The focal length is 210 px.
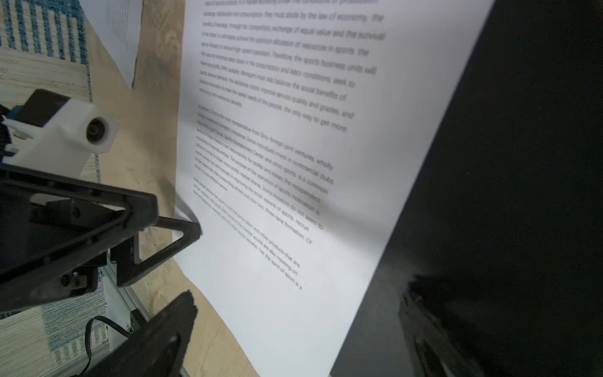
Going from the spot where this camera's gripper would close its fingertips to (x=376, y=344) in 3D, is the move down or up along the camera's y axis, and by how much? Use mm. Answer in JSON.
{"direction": "down", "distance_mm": 30}

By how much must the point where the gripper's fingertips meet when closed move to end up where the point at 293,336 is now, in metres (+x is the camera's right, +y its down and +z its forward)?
(-0.003, 0.052, 0.061)

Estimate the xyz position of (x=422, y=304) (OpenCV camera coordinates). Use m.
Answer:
(0.049, 0.044, 0.083)

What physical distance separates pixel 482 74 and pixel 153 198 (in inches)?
6.68

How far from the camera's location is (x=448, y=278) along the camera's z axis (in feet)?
0.298

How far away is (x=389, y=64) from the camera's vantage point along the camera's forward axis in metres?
0.093

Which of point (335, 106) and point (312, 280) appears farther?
point (312, 280)

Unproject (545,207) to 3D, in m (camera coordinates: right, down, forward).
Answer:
(0.083, 0.007, 0.071)

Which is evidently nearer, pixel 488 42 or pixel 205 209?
pixel 488 42

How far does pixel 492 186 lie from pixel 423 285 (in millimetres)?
49

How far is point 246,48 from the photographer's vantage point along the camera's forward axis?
142 mm

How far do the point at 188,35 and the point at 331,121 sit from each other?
0.512 feet

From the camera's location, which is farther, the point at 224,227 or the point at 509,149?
the point at 224,227

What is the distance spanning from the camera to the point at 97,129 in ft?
0.593

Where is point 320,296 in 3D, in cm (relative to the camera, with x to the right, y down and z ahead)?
(1.4, 6.5, 13.3)

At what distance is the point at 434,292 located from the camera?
0.311ft

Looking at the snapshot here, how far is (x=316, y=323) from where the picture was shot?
5.45 inches

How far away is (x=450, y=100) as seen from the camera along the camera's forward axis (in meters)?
0.082

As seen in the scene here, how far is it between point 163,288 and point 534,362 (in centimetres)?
35.7

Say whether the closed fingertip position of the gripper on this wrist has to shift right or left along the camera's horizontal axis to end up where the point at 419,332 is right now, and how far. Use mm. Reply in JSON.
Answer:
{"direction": "right", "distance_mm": 48}

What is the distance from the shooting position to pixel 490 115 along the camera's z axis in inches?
3.01

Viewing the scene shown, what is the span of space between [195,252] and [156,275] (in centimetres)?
13.3

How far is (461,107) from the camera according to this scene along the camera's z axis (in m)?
0.081

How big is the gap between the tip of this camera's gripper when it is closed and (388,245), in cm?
5.2

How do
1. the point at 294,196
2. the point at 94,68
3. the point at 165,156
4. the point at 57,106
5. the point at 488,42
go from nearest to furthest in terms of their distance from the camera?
the point at 488,42 < the point at 294,196 < the point at 57,106 < the point at 165,156 < the point at 94,68

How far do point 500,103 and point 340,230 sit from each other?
8.2cm

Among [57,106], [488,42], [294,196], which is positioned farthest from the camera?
[57,106]
